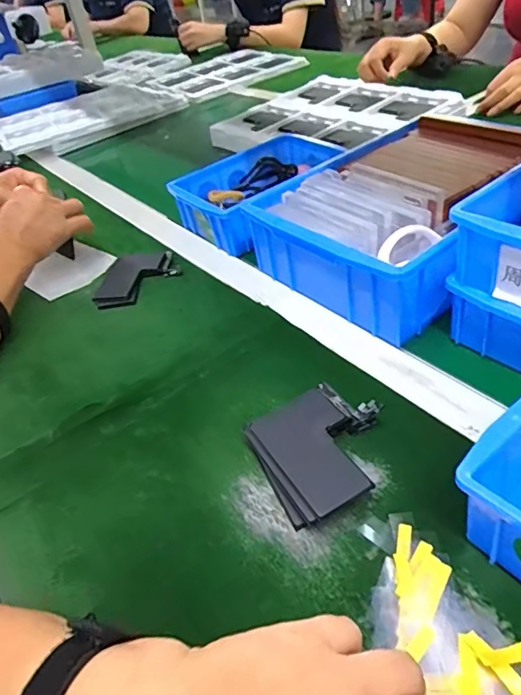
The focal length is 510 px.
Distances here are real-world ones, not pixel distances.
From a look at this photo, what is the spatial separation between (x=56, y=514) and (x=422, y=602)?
241mm

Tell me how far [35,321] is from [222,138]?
0.48 metres

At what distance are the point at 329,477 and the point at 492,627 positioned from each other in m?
0.11

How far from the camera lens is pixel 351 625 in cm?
22.5

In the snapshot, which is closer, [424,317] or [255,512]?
[255,512]

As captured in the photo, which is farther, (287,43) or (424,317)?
(287,43)

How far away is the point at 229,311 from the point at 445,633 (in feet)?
1.08

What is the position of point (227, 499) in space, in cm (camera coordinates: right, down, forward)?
(-2.2, 10.2, 34.9)

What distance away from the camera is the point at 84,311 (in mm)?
561

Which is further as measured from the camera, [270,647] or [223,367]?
[223,367]

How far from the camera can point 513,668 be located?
0.25m

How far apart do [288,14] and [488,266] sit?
4.870ft

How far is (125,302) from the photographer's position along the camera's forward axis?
1.823ft

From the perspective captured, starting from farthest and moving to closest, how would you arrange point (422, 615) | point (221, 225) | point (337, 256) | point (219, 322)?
point (221, 225)
point (219, 322)
point (337, 256)
point (422, 615)

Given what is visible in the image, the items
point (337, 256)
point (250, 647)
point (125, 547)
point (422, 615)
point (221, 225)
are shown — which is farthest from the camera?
point (221, 225)

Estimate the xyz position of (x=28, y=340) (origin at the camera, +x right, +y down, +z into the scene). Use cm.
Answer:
(-23.9, -0.8, 52.4)

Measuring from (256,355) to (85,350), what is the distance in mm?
175

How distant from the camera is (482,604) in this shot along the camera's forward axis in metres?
0.28

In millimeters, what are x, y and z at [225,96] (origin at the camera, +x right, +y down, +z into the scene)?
(-77, -559, 1119)

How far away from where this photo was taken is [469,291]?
1.270 ft

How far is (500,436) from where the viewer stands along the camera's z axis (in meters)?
0.28

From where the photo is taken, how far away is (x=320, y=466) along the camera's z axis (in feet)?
1.10

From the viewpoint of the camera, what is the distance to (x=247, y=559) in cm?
31.6
